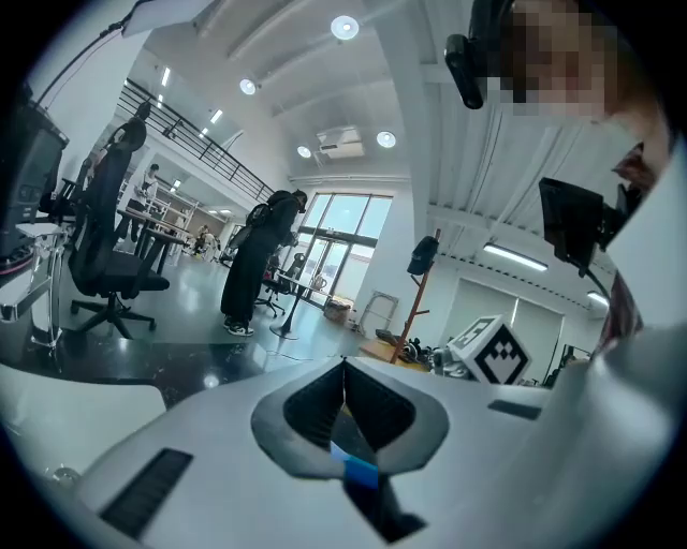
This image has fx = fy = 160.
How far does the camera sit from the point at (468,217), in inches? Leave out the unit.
78.5
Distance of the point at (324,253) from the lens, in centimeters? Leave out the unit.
547.4
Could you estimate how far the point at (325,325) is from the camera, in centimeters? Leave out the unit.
346.5
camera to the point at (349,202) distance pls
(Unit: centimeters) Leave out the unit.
560.8
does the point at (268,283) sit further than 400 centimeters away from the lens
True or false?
false
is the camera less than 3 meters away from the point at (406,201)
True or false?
false
